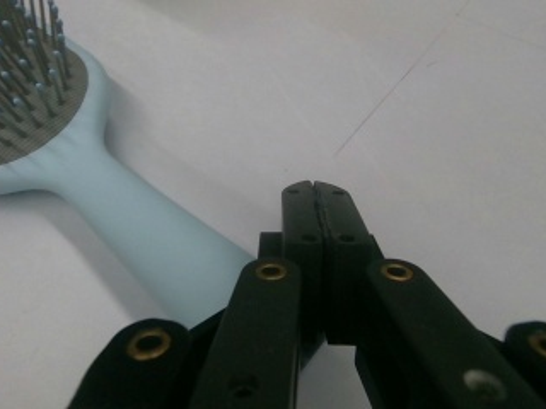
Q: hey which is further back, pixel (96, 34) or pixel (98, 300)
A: pixel (96, 34)
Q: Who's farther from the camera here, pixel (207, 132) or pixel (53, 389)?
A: pixel (207, 132)
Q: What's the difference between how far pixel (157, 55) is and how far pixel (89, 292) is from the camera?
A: about 6.5cm
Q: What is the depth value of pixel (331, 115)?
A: about 16.8cm
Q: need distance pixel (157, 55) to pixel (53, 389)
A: about 14.9cm
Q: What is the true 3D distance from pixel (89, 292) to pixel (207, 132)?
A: about 7.7cm
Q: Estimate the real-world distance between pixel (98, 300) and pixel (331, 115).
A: about 12.0cm
